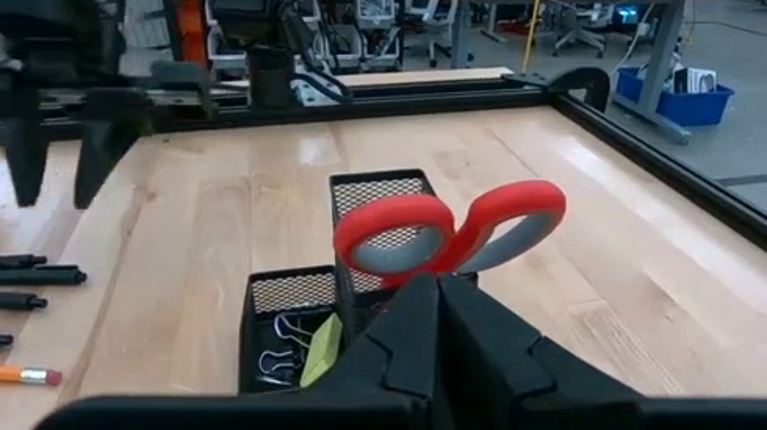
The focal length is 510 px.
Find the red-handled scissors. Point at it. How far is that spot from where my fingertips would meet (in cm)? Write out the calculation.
Where the fingertips would meet: at (433, 290), depth ≈ 10.9 cm
Red-handled scissors: at (460, 250), depth ≈ 17.0 cm
Forward = object depth - fingertip depth = 17.0 - 10.9 = 6.1 cm
Right of the fingertips ≈ 1.5 cm
Down from the fingertips ≈ -0.3 cm
Distance = sqrt(forward^2 + right^2 + down^2) = sqrt(6.1^2 + 1.5^2 + (-0.3)^2) = 6.3 cm
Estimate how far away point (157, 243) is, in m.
0.40
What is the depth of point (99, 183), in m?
0.33
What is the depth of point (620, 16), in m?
4.11
